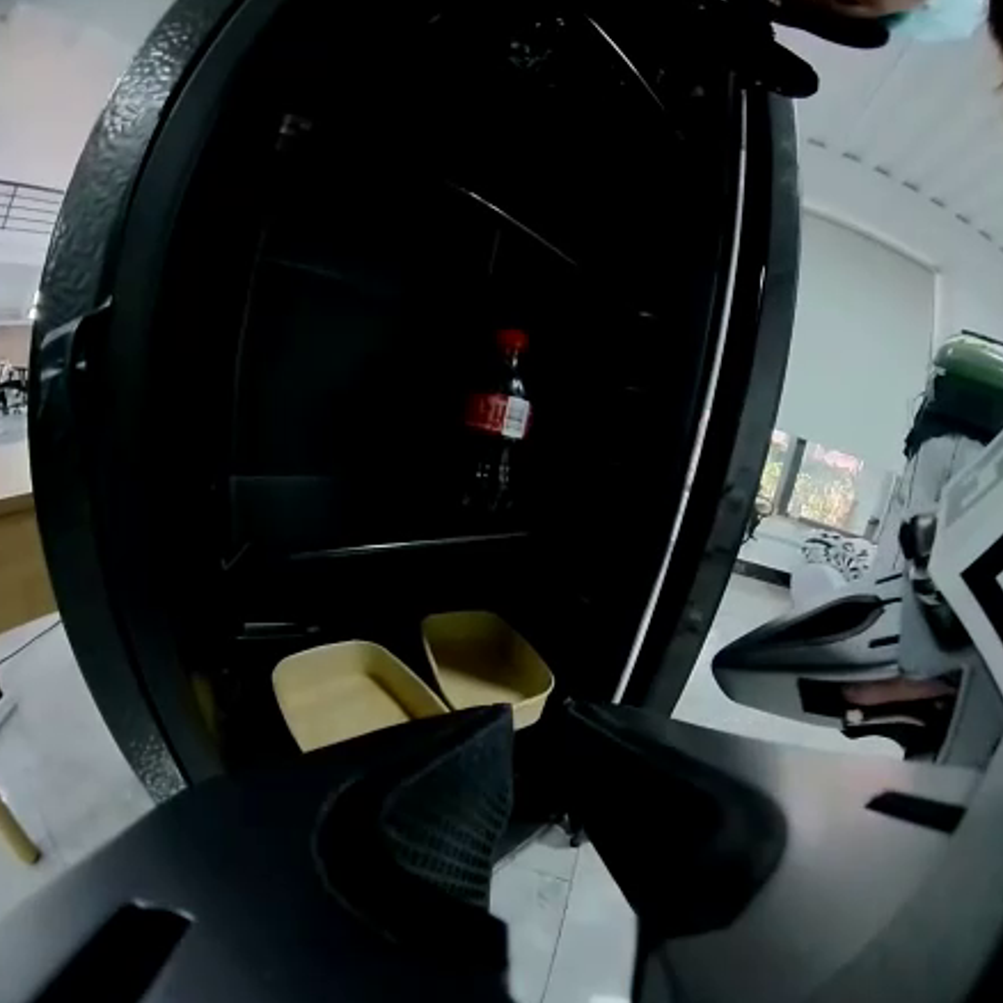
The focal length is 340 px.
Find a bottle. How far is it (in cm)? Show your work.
Pixel: (498, 411)
Opposite edges: (466, 422), (530, 422)
Size in the image = 530 − 466 = 64 px
True size ≈ 4.9 cm
Depth = focal length × true size ÷ size in the image = 340 × 4.9 ÷ 64 = 26.0 cm
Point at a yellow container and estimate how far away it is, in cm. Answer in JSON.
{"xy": [484, 665], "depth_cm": 36.4}
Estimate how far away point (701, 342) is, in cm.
23.3
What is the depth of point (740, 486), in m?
0.247
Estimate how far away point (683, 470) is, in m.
0.262
